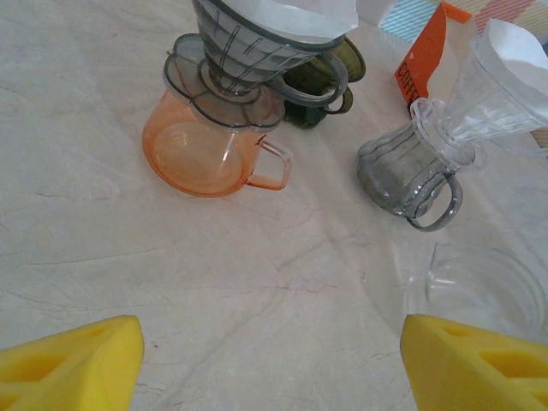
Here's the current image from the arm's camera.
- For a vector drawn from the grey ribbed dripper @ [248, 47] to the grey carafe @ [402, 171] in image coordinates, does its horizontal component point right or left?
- Right.
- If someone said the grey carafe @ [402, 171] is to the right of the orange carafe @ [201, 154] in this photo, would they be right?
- Yes.
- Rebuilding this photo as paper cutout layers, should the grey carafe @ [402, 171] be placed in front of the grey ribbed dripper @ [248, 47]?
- No.
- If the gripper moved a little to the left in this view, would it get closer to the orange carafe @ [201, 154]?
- Yes.
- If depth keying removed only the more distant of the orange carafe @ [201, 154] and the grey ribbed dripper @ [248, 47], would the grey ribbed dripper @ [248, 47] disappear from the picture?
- No.
